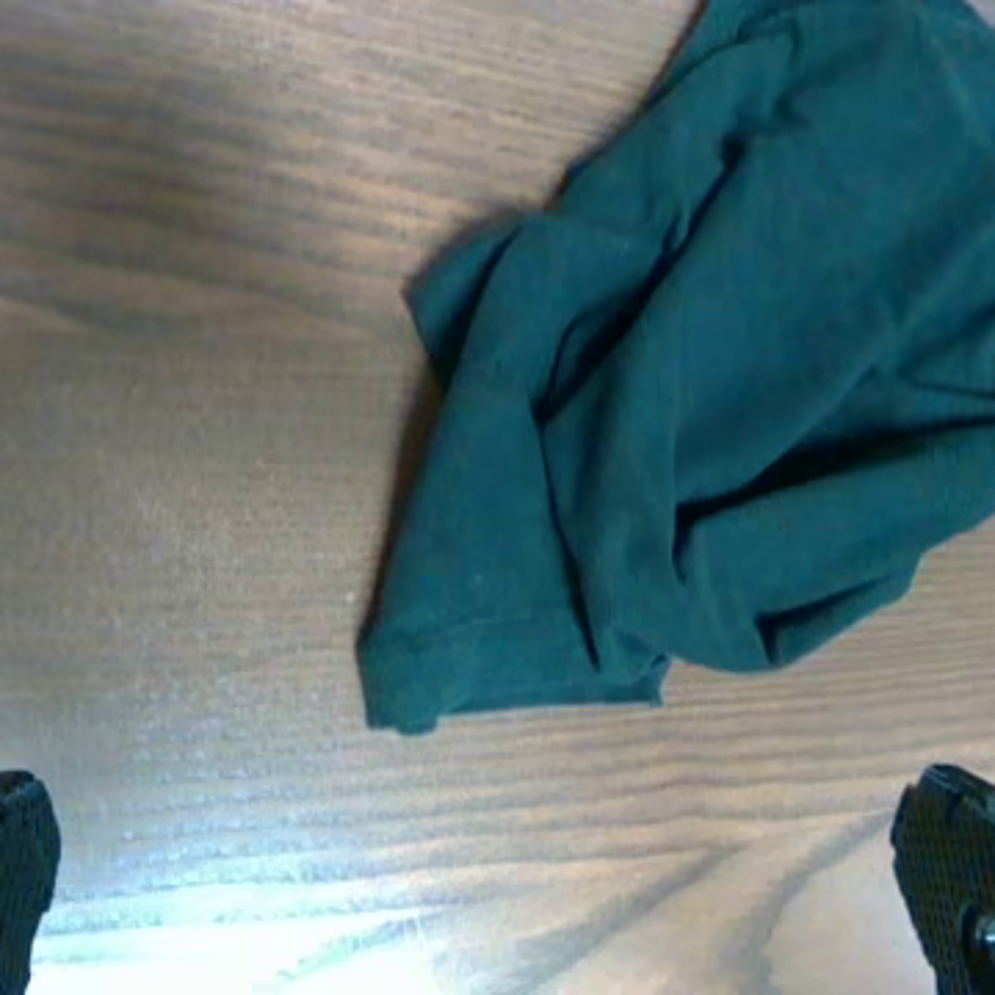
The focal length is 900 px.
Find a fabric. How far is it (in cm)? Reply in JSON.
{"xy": [825, 327], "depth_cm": 37.3}
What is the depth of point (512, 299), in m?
0.316
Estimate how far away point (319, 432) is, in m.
0.285
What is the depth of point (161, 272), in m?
0.273
